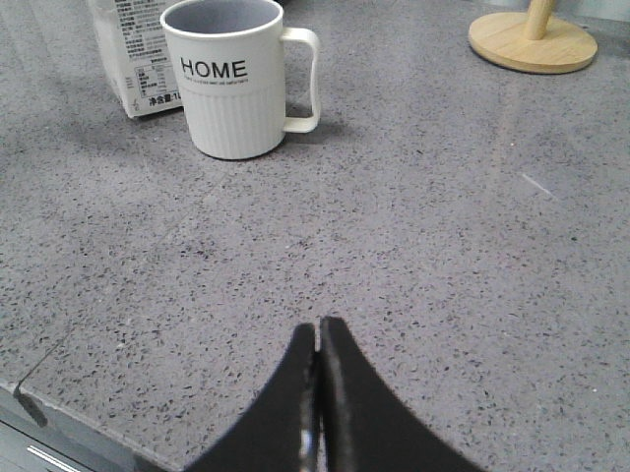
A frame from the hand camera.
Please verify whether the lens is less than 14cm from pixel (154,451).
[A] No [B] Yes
A
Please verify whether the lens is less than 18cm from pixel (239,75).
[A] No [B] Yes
A
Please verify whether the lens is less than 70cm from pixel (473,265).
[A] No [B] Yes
B
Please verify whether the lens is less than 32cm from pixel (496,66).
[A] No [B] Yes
A
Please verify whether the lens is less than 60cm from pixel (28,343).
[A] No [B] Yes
B
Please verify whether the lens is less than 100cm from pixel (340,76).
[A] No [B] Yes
B
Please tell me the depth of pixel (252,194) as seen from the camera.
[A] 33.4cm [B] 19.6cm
A
